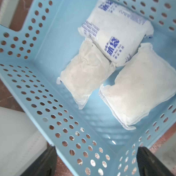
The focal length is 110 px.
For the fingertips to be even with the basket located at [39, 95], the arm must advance 4 in.
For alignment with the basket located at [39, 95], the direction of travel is left.
